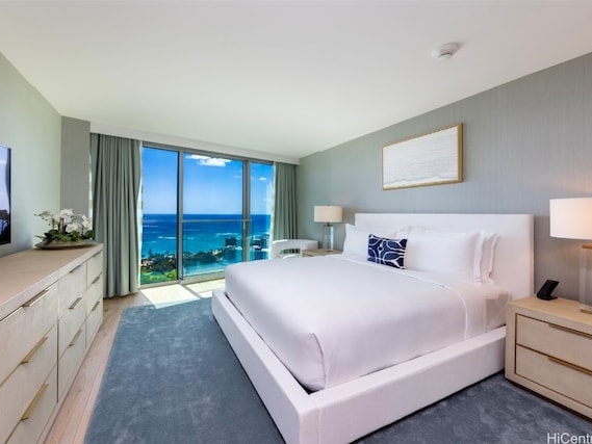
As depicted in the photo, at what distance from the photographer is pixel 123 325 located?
276cm

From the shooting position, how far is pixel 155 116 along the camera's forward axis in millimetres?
3183

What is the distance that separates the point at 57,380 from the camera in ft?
5.05

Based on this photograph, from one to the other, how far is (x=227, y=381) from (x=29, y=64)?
2.89 meters

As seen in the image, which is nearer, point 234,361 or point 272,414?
point 272,414

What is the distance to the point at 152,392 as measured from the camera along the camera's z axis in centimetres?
174

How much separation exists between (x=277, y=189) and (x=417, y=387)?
428 cm

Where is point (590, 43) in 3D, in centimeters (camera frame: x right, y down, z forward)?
(205, -124, 177)

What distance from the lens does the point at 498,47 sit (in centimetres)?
181

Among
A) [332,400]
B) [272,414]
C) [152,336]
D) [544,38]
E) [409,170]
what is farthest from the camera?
[409,170]

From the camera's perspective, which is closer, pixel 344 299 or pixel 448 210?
pixel 344 299

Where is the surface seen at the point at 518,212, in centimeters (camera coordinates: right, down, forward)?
(197, -8, 226)

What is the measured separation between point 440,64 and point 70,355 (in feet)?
11.3

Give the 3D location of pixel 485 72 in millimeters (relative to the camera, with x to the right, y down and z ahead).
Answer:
(1581, -1249, 2136)

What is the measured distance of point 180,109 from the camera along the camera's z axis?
2966 mm

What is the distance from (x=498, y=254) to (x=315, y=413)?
2.14 meters

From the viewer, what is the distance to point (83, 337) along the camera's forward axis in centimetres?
210

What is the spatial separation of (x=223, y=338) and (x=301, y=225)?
3.26 meters

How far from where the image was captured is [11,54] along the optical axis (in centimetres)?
194

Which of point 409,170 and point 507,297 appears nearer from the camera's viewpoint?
point 507,297

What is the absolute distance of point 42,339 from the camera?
1.34 metres

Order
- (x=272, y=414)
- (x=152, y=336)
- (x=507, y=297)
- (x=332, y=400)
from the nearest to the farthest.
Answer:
(x=332, y=400)
(x=272, y=414)
(x=507, y=297)
(x=152, y=336)

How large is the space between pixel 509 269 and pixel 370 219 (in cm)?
167
